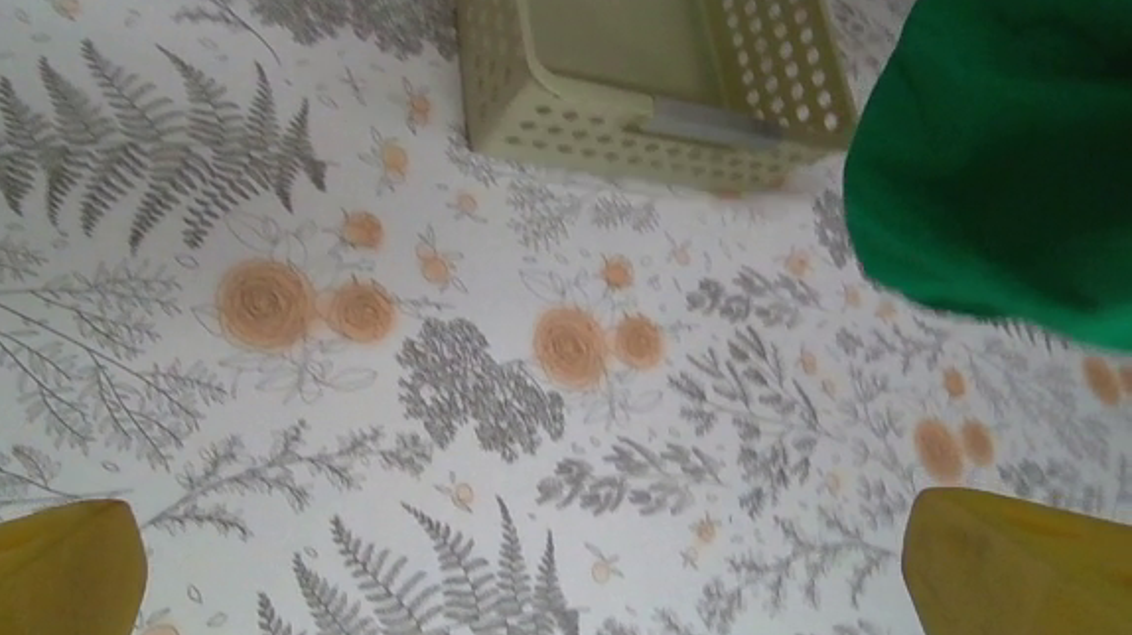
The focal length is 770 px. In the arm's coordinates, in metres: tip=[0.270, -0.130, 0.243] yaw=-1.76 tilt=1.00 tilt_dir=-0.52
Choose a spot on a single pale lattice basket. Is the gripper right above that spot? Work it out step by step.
Single pale lattice basket: at (600, 129)
Where the gripper would land: (236, 603)
Error right in the image ≈ 0.132 m
Error up in the image ≈ 0.210 m
Image right, in the arm's axes = (cos(yaw), sin(yaw)) = (cos(-1.76), sin(-1.76)) = (-0.188, -0.982)
Image up, in the arm's axes = (-sin(yaw), cos(yaw)) = (0.982, -0.188)
Move = error right × image right + error up × image up = 0.132 × (-0.188, -0.982) + 0.210 × (0.982, -0.188) = (0.181, -0.169) m
New position = tip + move = (0.270, -0.130) + (0.181, -0.169) = (0.451, -0.299) m
Distance to move = √(0.181² + (-0.169)²) = 0.248 m
Lined up (within 0.02 m)? 0.248 ≥ 0.02, so no
